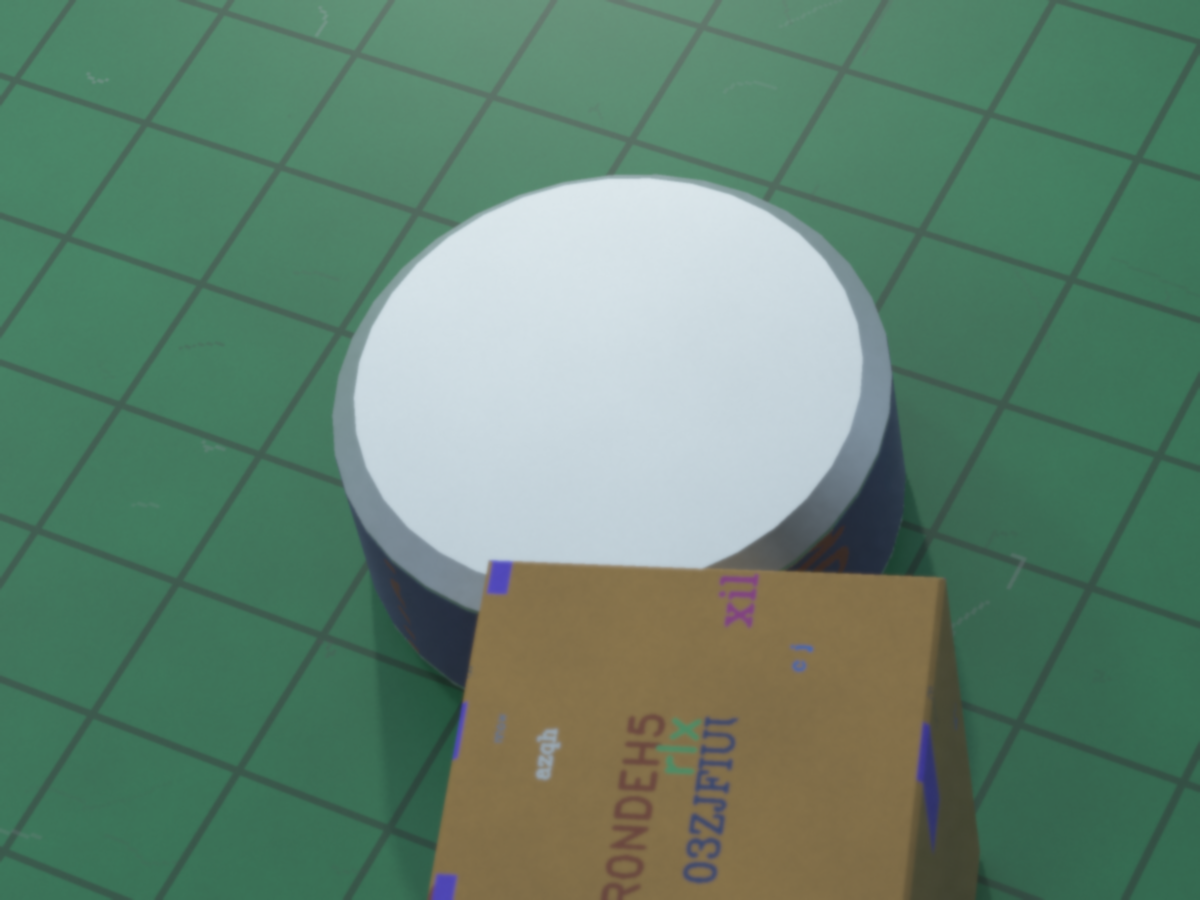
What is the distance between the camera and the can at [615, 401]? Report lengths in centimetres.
68.4 cm

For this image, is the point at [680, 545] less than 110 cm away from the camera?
yes

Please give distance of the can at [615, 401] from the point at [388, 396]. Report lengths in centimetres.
3.5 cm

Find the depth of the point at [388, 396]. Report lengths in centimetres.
69.1 cm

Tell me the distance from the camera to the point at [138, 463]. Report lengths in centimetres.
73.4 cm

